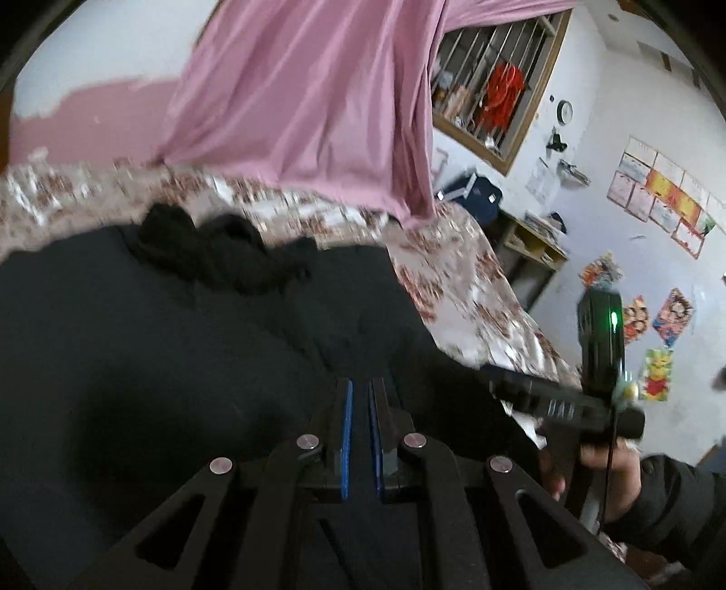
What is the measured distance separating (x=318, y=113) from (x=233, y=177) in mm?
416

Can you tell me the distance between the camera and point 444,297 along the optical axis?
0.454 m

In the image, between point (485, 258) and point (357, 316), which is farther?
point (485, 258)

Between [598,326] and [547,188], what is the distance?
225.5 centimetres

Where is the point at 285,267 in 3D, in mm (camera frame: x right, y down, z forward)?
(-92, -61, 344)

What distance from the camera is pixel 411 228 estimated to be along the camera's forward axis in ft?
3.434

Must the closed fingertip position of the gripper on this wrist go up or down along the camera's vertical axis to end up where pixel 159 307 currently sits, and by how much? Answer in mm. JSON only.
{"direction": "up", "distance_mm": 44}

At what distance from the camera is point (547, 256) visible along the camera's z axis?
5.308 feet

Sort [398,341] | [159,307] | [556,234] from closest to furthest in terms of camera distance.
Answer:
[159,307]
[398,341]
[556,234]

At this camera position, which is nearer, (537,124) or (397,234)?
(397,234)

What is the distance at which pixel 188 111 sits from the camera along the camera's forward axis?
0.562m

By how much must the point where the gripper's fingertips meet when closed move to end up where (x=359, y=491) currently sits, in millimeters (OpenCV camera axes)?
(1, 93, 47)

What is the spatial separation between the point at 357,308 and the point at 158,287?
0.238 m

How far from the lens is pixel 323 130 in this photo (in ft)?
2.761

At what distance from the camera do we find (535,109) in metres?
1.147

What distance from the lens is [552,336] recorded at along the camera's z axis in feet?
6.242

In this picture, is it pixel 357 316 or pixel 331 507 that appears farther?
pixel 357 316

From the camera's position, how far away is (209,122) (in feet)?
2.167

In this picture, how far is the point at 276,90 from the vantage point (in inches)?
26.21

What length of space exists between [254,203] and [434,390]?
66.1 centimetres

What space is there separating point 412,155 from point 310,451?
3.748 feet

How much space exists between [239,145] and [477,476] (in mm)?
1045

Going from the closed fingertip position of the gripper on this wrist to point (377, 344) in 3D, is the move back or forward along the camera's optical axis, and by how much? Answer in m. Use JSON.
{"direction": "forward", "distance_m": 0.191}

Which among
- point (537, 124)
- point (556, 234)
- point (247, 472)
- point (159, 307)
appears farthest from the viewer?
point (556, 234)

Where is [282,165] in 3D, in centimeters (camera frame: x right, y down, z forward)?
(-28.3, -56.3, 90.9)

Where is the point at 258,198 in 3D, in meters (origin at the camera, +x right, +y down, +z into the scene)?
(-0.274, -0.325, 0.689)

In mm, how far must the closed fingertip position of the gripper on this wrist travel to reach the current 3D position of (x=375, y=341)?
194
